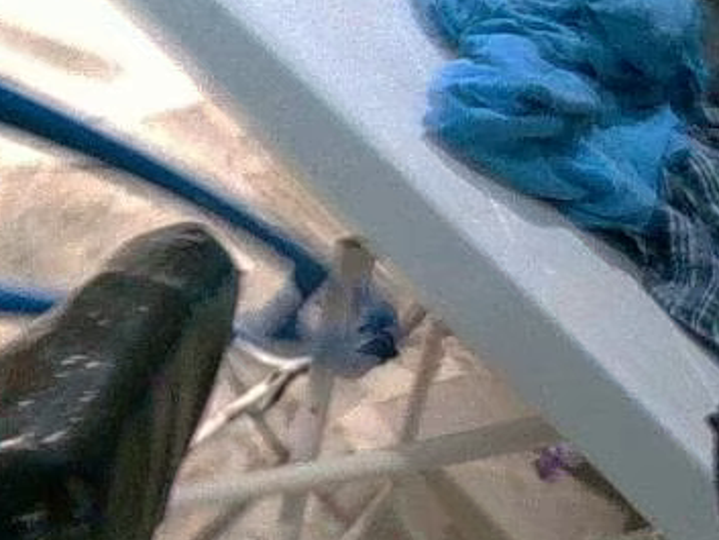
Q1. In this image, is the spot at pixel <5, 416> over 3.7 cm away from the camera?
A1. Yes.

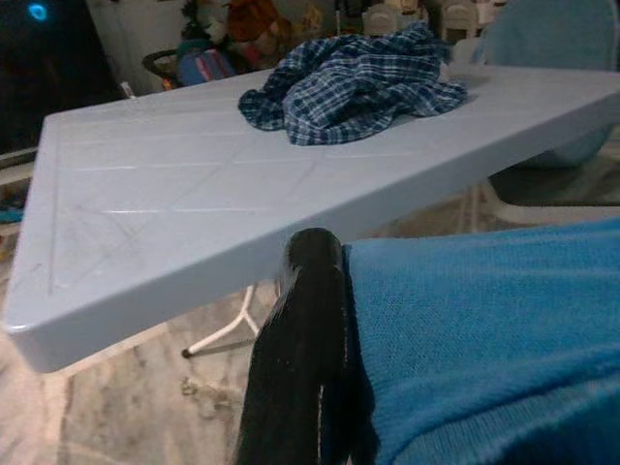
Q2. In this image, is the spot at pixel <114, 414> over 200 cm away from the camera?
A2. No.

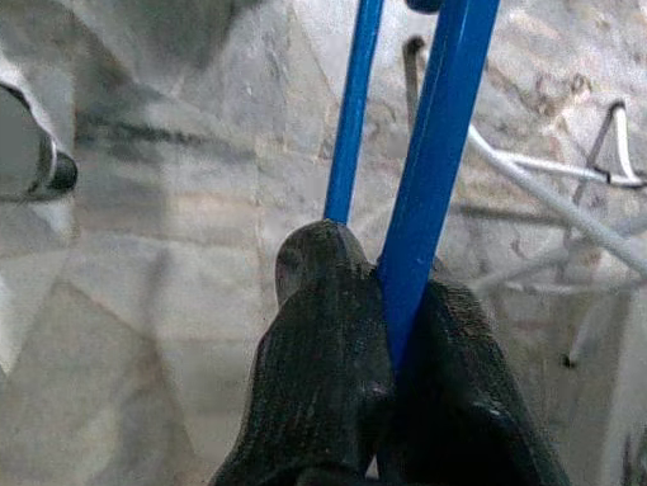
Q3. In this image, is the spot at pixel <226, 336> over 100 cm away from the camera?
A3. No.

